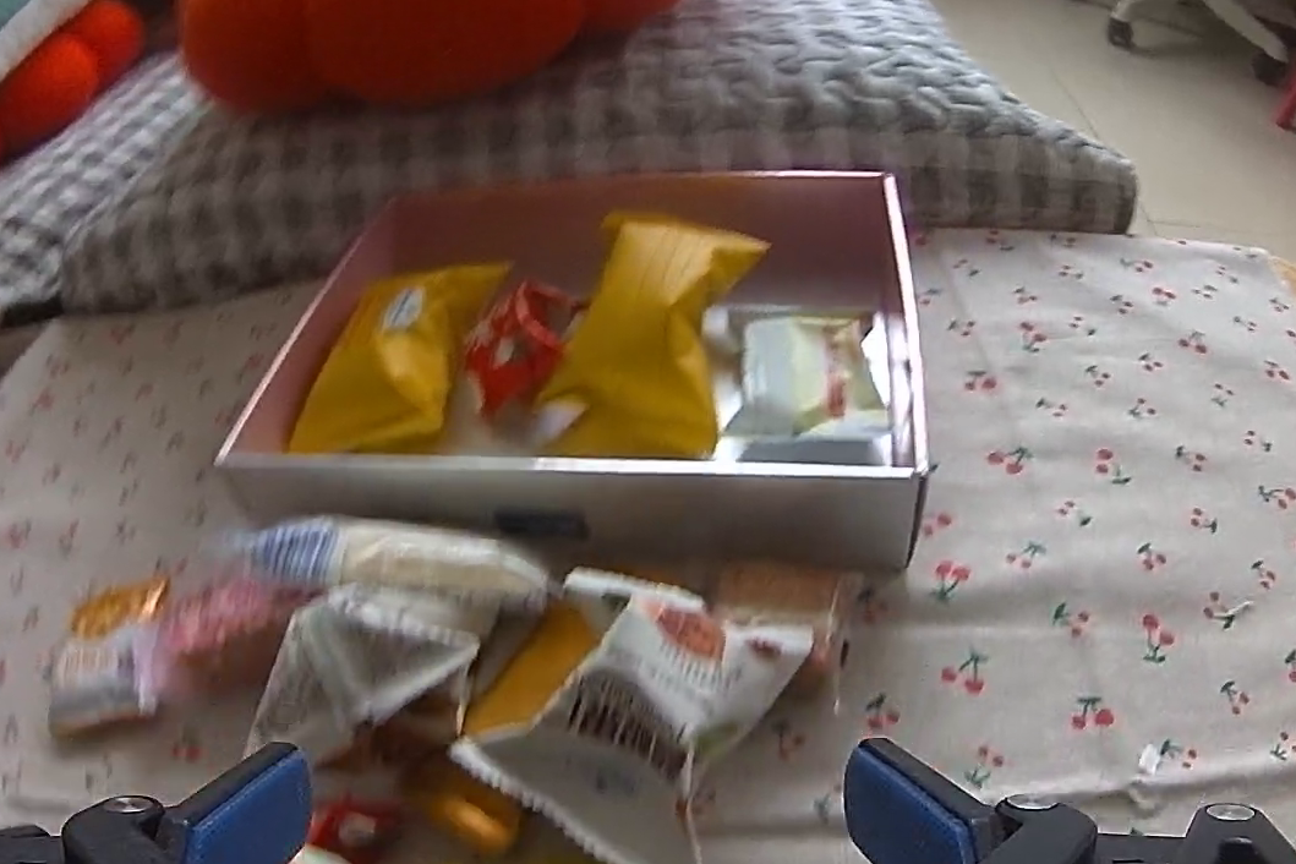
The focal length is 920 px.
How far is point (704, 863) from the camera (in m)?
0.243
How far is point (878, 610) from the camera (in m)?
0.288
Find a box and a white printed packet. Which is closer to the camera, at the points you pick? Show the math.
Box: at (834, 230), depth ≈ 40.2 cm
White printed packet: at (677, 683), depth ≈ 23.0 cm
Compare the depths: 23.0 < 40.2
Answer: white printed packet
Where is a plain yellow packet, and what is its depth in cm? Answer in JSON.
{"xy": [384, 379], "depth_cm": 34.9}
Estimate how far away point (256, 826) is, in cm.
10.7
